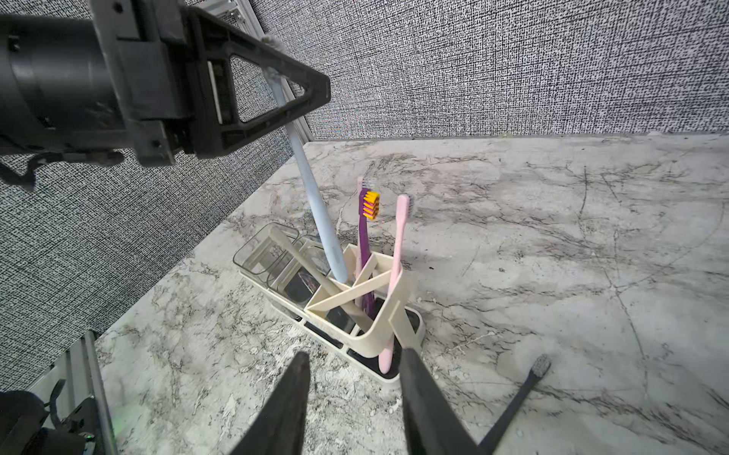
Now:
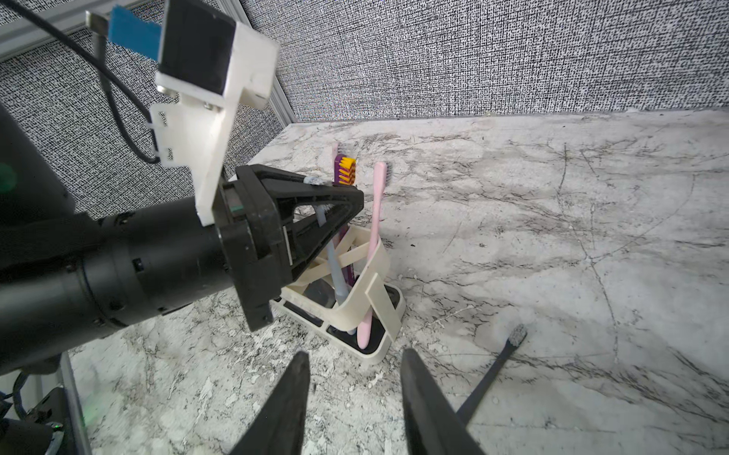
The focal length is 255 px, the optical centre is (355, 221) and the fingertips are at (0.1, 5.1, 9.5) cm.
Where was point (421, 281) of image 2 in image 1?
[440, 305]
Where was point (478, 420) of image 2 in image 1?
[502, 453]
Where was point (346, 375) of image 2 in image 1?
[367, 399]
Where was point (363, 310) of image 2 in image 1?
[385, 337]
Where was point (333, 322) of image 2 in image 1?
[355, 346]
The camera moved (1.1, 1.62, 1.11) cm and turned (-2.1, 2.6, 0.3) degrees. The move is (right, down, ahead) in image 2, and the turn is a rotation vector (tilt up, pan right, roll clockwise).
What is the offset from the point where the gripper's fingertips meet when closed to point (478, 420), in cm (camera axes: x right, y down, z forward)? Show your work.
In image 1: (502, 453)
Lens distortion: small, but non-square pixels can throw off triangulation
Depth by eye ≈ 21.6 cm
Right of the camera ≈ 10.5 cm
Down from the camera ≈ 15.8 cm
From the fingertips = (right, down, depth) - fingertips = (10.5, 15.8, 21.6) - (0.1, 5.1, 9.5) = (10.4, 10.7, 12.1) cm
Between the fingers? no
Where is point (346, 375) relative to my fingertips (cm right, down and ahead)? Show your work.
In image 1: (367, 399)
Lens distortion: small
With the camera's turn undone = (367, 399) rotated by (2.1, -2.6, -0.3) degrees = (356, 385)
Parallax in x = 356 - 346 = 10 px
Pixels from centre = 356 - 355 = 1 px
Depth = (focal length * move right - pixels from centre * move ahead) / parallax = (255 * 1.1 - 1 * 1.11) / 10 = (280.5 - 1.11) / 10 = 279.39 / 10 = 27.9 cm
Right of the camera ≈ -0.9 cm
Down from the camera ≈ 15.8 cm
From the fingertips = (right, down, depth) - fingertips = (-0.9, 15.8, 27.9) - (0.1, 5.1, 9.5) = (-1.0, 10.7, 18.4) cm
Between the fingers? no
